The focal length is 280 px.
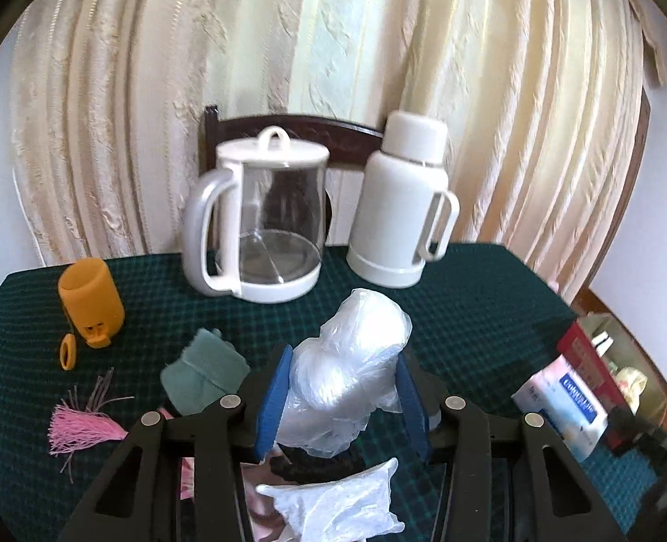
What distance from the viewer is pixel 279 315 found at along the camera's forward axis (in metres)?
0.326

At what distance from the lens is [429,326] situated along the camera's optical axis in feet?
1.131

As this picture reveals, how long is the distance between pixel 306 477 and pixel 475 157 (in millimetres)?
735

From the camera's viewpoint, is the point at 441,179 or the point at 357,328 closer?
the point at 357,328

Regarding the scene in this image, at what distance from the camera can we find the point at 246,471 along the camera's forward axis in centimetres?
16.6

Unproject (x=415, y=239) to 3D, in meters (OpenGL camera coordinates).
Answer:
(0.113, 0.043, -0.367)

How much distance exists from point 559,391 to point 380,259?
29.5 cm

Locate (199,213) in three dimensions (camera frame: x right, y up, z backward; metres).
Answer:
(-0.122, 0.053, -0.229)

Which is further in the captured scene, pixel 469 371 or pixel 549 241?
pixel 549 241

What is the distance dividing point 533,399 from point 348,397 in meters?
0.253

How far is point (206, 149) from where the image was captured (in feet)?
1.549

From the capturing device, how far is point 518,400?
0.241 metres

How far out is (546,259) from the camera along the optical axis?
95.7 cm

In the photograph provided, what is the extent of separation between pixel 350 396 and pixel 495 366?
0.281 meters

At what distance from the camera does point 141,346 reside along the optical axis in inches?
9.77

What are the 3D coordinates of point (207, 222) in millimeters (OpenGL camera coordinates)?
(-119, 46, -240)

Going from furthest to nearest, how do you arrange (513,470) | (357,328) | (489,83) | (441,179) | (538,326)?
(489,83)
(538,326)
(441,179)
(357,328)
(513,470)

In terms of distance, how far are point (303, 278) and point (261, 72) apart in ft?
1.337

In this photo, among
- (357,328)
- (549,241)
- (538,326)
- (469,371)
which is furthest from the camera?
(549,241)

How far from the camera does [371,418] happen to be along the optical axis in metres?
0.230

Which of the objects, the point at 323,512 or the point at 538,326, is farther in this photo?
the point at 538,326

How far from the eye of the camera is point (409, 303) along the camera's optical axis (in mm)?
379

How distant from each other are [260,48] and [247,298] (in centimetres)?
45.6
